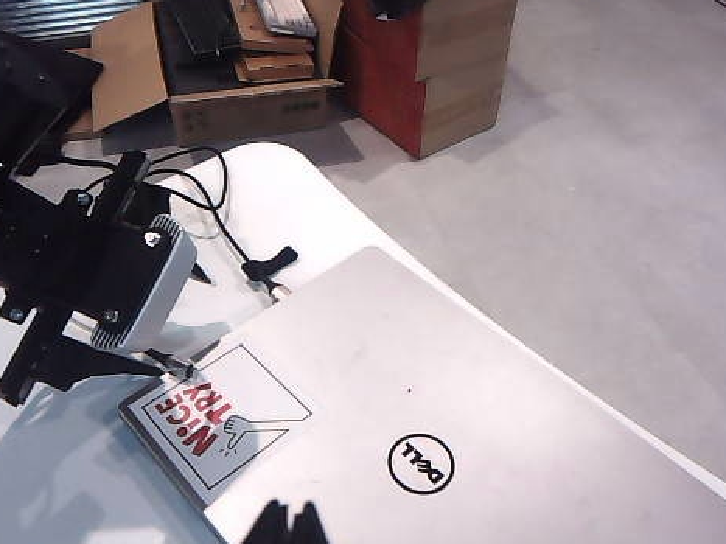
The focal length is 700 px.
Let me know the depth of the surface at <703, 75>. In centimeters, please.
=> approx. 216.5 cm
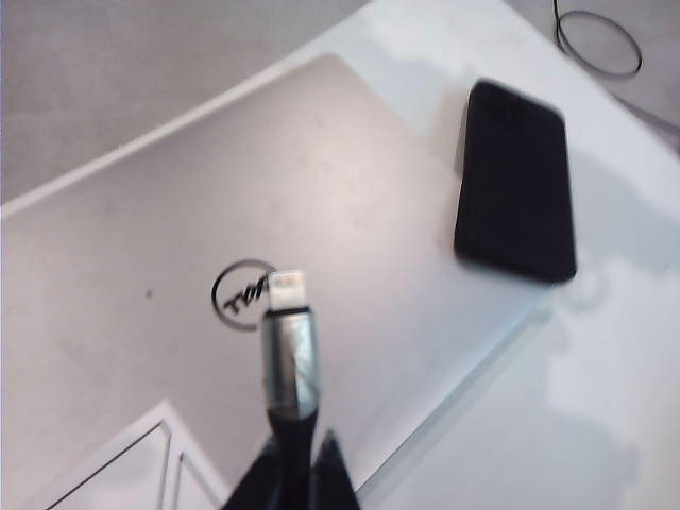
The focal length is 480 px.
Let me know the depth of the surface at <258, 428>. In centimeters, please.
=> approx. 24.0 cm
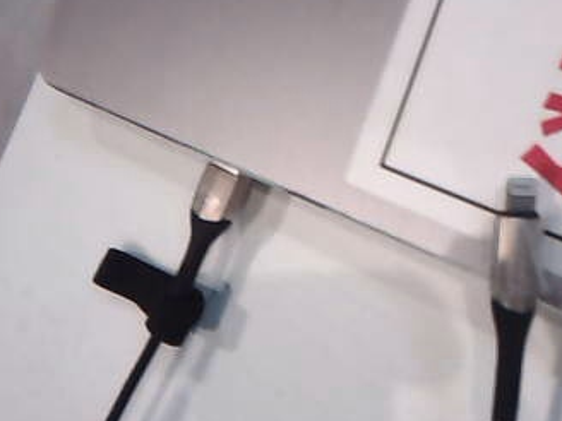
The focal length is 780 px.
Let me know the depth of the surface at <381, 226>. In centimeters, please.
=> approx. 18.2 cm
